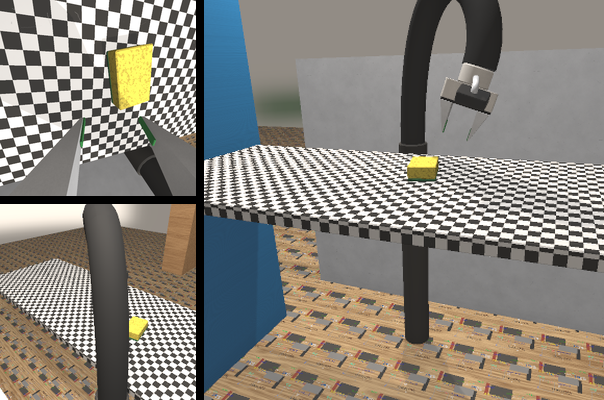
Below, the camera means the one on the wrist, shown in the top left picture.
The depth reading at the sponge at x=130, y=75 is 164 mm.
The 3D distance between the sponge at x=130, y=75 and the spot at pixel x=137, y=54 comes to 31 mm.
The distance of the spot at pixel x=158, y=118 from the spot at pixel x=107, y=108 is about 166 mm.
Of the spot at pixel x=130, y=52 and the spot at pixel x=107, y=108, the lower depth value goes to the spot at pixel x=130, y=52.
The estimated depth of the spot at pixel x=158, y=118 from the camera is 286 mm.
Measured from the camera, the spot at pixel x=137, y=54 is 155 mm away.
